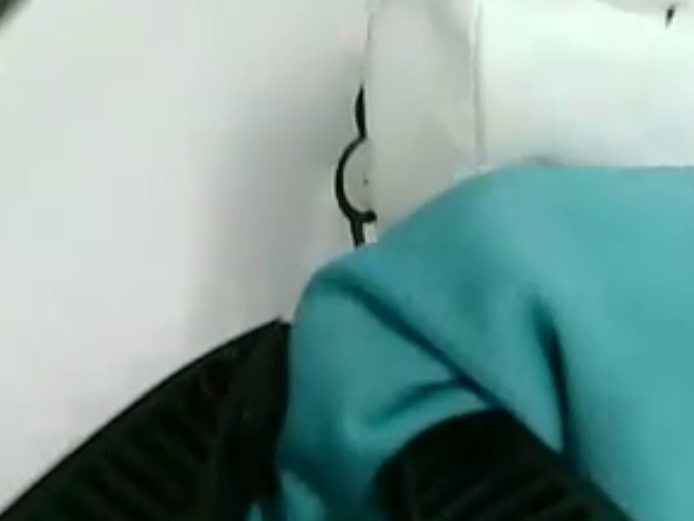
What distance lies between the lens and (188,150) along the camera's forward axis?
1.150 feet

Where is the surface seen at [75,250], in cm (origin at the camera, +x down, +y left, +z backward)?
(-0.3, 8.7, -35.1)

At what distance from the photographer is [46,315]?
346 millimetres

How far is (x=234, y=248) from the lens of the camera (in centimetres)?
33.1

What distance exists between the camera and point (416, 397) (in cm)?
12.0

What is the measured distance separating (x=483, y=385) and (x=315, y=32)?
9.86 inches

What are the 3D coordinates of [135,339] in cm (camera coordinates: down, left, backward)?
(2.4, 6.4, -33.1)

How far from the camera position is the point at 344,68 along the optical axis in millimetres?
341

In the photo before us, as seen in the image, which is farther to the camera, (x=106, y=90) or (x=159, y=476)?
(x=106, y=90)

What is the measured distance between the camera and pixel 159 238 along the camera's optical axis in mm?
342

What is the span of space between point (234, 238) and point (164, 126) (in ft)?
0.173

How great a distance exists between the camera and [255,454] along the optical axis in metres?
0.122

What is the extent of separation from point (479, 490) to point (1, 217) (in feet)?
0.967

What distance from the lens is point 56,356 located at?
339mm

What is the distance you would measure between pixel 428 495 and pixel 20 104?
0.316 m

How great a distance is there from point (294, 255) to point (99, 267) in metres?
0.067

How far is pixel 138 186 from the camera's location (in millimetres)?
352

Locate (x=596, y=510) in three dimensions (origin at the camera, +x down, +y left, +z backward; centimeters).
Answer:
(2.3, -2.3, -10.0)

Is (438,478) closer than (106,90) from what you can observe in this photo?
Yes
